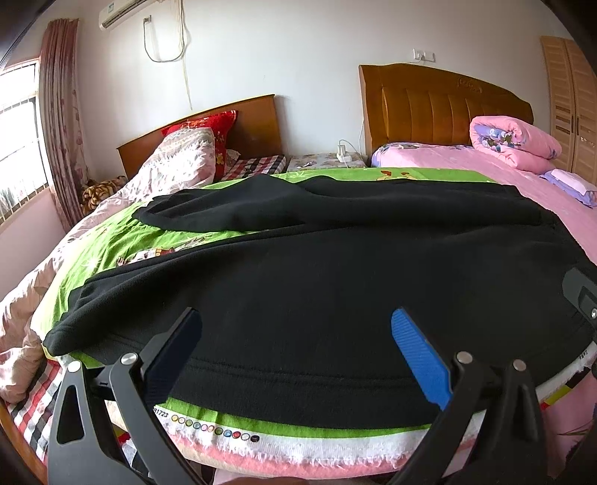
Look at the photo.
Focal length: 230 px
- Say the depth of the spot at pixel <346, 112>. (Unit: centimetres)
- The camera is 142.0 centimetres from the spot at pixel <346, 112>.
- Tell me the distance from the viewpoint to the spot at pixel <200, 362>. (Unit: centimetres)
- Roughly 16.1 centimetres from the viewpoint.
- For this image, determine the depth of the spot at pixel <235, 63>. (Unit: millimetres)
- 1215 millimetres.
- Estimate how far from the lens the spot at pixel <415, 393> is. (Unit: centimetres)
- It's 11.8 centimetres away.
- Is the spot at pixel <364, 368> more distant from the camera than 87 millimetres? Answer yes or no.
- yes
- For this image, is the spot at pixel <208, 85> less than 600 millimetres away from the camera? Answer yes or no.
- no
